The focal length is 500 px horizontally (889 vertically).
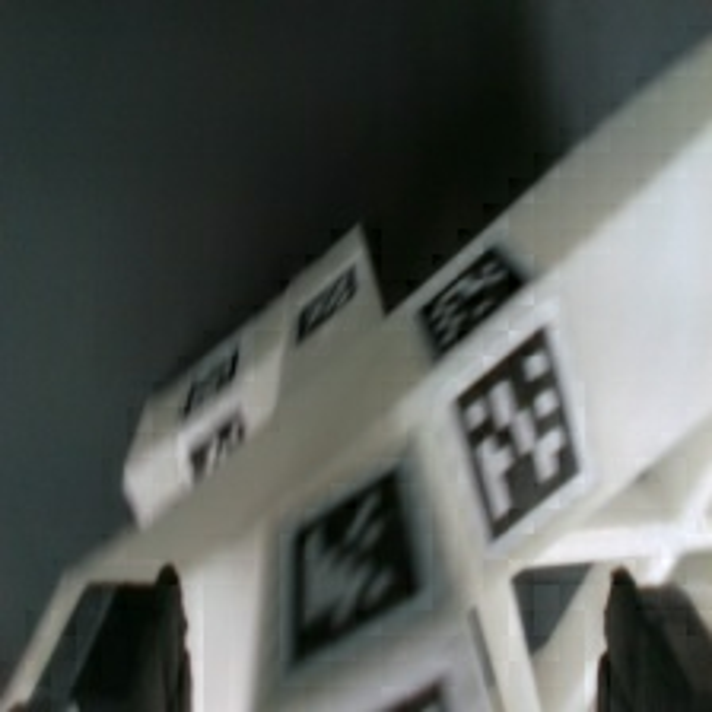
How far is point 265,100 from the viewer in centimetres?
17.8

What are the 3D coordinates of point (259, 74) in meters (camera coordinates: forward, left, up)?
(0.176, 0.036, 0.054)

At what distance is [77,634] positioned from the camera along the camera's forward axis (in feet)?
0.239

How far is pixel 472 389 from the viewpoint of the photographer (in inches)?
3.78

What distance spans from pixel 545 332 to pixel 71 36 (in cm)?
16.2

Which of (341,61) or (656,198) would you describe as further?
(341,61)

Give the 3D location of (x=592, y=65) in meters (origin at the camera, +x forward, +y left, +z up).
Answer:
(0.185, -0.085, 0.059)

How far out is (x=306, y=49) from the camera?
17.6 centimetres

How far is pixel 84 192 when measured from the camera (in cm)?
17.8

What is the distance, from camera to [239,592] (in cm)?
10.0

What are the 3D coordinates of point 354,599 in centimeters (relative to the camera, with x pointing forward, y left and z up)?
(7.4, 0.1, -2.1)

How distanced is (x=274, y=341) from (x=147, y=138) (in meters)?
0.061

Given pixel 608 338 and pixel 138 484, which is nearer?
pixel 608 338

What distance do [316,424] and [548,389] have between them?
4.7 cm

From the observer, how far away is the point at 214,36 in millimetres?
173

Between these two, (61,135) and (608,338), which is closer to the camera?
(608,338)

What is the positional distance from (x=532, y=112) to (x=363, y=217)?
0.217 feet

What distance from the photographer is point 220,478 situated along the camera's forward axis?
117mm

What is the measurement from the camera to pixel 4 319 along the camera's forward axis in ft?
0.602

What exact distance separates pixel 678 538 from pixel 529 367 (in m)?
0.050

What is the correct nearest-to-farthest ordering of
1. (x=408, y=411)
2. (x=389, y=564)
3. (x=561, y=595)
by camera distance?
1. (x=389, y=564)
2. (x=408, y=411)
3. (x=561, y=595)

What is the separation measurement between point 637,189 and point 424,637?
64mm

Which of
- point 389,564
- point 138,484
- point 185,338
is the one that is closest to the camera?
point 389,564
